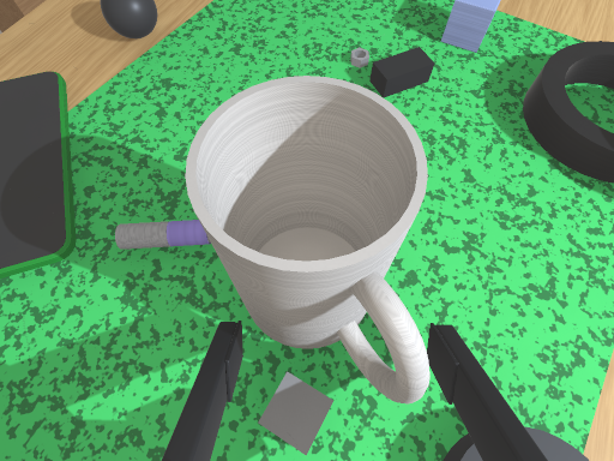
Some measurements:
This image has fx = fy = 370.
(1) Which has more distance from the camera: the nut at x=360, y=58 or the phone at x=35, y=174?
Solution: the nut
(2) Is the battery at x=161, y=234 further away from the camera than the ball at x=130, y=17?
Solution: no
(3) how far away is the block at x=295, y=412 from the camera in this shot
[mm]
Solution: roughly 155 mm
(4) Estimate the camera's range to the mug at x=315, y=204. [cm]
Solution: roughly 19.3 cm
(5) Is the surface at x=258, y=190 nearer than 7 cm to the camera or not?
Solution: no
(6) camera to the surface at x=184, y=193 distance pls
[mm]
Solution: roughly 232 mm
